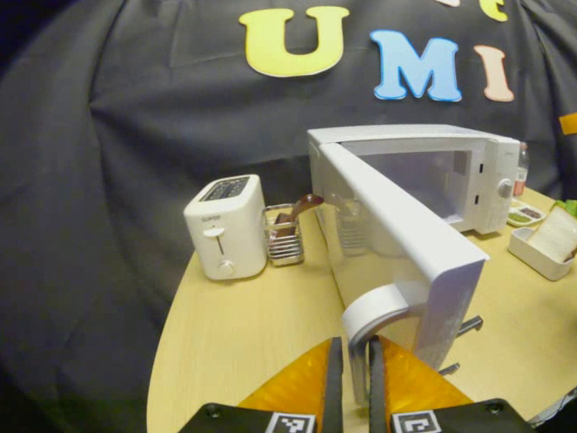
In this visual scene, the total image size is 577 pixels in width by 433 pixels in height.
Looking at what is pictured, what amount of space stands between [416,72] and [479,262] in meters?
0.938

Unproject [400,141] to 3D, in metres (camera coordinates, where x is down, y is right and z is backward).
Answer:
(-0.155, 0.193, -0.426)

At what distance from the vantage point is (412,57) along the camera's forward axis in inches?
27.72

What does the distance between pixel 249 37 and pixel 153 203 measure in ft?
2.147

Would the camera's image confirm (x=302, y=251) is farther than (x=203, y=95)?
No

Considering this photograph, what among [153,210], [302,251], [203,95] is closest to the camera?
[302,251]

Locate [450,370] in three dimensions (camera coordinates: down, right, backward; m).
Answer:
(0.230, 0.195, -0.241)

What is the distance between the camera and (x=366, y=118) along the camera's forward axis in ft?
2.613

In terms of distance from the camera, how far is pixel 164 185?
78.2 cm

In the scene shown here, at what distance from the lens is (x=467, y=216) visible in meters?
0.515

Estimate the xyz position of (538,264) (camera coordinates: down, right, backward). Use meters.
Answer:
(0.109, 0.496, -0.353)

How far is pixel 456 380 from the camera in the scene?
22.7 cm

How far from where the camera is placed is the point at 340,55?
68.6 cm

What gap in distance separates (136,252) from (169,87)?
0.624 metres

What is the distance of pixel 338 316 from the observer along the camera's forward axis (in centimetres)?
40.1

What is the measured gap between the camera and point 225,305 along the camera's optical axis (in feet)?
1.502

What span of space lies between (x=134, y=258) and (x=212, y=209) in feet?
2.000

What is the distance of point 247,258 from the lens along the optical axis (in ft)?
1.676

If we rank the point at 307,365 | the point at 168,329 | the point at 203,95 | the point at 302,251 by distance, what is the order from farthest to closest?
the point at 203,95 → the point at 302,251 → the point at 168,329 → the point at 307,365

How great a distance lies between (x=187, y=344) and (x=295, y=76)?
2.649 ft

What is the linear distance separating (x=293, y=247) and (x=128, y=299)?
67.1 cm

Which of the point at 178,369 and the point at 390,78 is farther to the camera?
the point at 390,78

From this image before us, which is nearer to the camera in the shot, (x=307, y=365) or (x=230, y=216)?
(x=307, y=365)
